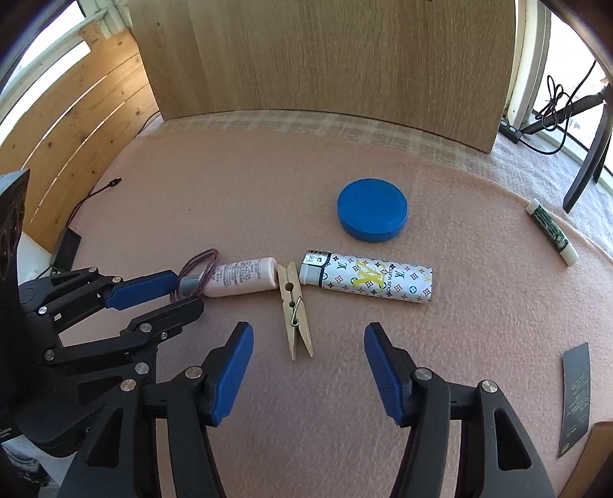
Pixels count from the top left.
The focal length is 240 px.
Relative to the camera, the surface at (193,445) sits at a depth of 0.043 metres.
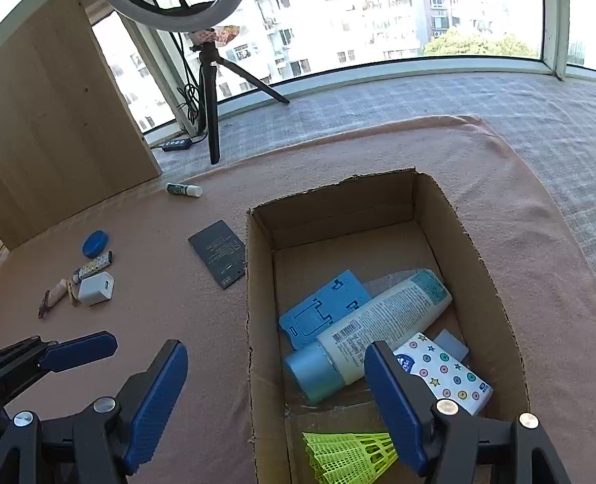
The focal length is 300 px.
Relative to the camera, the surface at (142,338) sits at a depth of 0.292 metres.
